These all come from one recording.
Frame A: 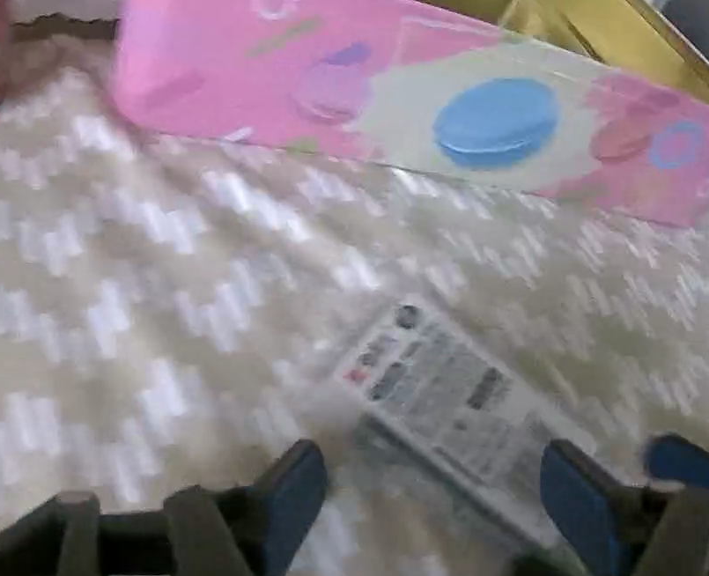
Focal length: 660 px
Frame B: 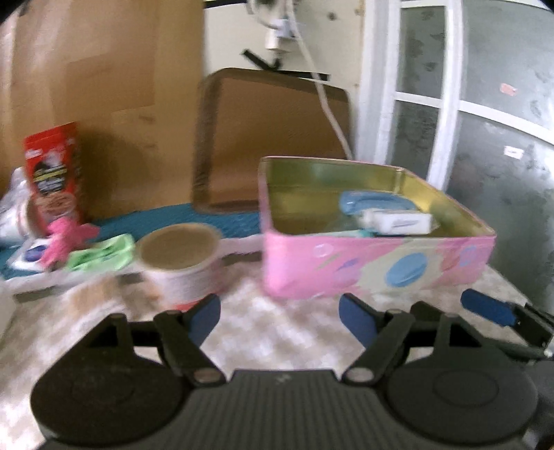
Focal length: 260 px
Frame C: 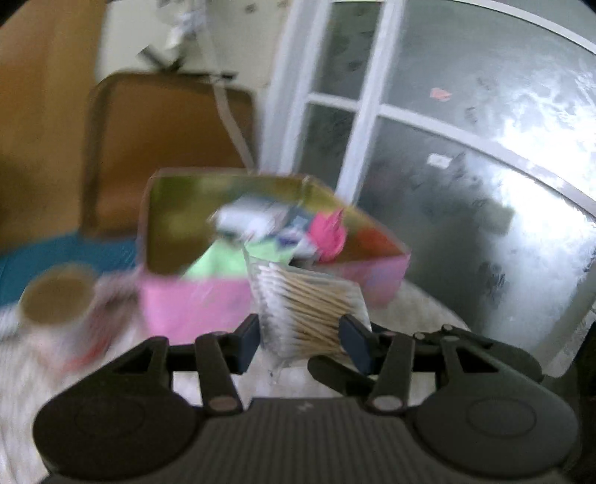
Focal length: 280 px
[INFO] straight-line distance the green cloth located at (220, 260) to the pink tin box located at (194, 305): 7.5 cm.
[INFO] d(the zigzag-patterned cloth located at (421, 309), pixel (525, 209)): 24.0 cm.
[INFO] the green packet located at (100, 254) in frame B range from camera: 26.7 cm.
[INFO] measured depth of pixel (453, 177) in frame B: 43.7 cm.
